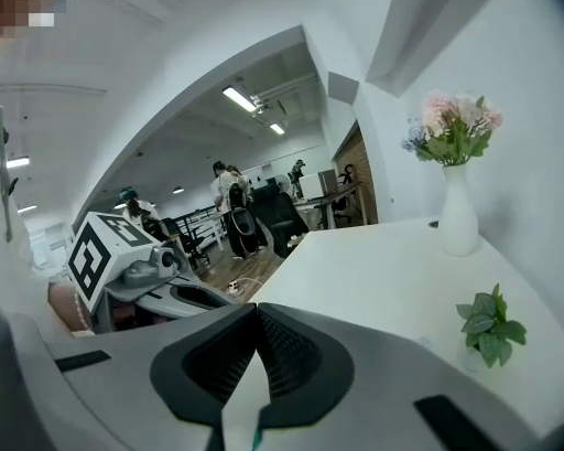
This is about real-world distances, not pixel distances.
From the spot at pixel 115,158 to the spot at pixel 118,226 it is 277.9 cm.
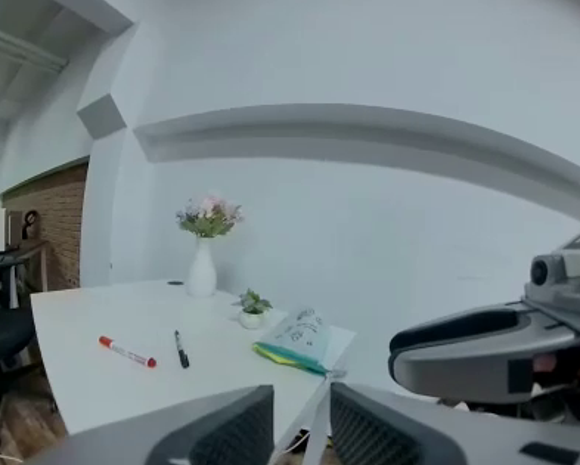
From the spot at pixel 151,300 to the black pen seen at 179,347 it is 33.0 cm.
